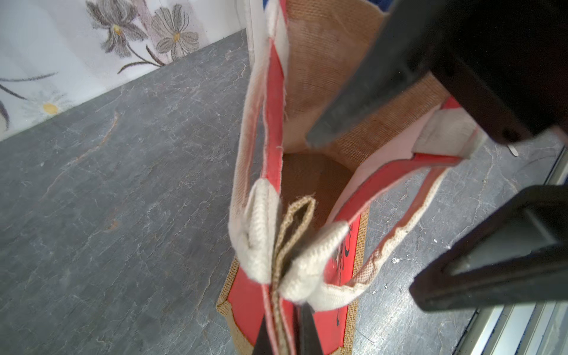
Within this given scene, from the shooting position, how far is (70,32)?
346mm

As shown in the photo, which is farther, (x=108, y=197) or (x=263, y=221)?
(x=108, y=197)

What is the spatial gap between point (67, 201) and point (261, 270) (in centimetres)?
39.9

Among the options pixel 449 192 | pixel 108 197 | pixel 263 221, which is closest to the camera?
pixel 263 221

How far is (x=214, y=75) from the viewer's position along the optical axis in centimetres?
41.8

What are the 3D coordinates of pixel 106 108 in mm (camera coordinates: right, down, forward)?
(-346, -118, 375)

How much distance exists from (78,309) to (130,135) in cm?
24.6

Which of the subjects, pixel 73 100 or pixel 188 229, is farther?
pixel 73 100

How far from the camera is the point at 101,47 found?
373 mm

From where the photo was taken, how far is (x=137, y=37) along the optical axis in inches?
15.54

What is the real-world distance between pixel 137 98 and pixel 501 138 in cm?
50.8

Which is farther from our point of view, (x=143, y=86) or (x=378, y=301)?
(x=143, y=86)

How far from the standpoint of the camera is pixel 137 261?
273mm

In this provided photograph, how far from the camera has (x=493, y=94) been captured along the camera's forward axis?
0.073m

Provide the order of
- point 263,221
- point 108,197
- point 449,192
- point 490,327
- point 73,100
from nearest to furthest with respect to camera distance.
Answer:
1. point 263,221
2. point 490,327
3. point 108,197
4. point 449,192
5. point 73,100

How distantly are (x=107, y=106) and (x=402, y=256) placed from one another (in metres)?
0.573

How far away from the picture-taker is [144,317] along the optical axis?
0.820ft

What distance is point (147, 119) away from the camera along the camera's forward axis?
1.202ft

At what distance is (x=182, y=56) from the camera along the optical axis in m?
0.442

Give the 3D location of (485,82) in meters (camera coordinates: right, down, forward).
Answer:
(0.073, -0.032, 0.073)

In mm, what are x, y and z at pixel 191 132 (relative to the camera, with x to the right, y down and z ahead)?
(-176, -73, 358)

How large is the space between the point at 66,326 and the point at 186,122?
30.4 cm

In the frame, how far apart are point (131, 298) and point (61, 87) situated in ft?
1.282
